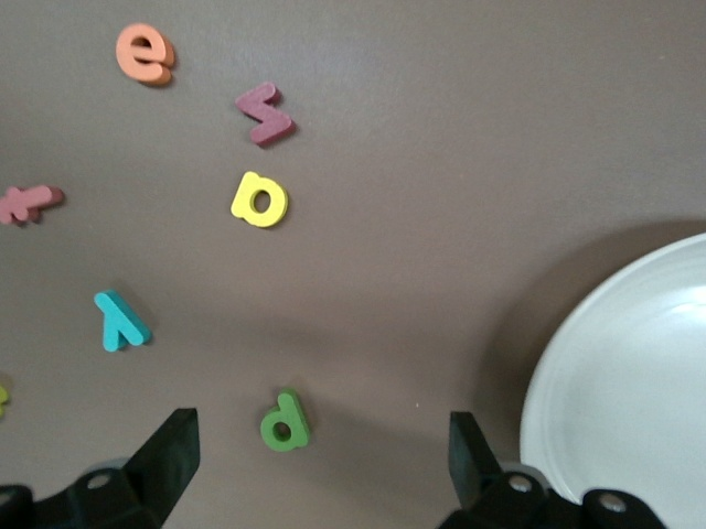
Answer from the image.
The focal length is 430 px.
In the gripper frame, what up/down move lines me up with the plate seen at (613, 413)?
Down 2.3 centimetres.
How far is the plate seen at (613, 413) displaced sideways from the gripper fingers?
Right 14.4 centimetres.
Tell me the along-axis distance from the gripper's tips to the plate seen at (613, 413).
About 5.0 centimetres.
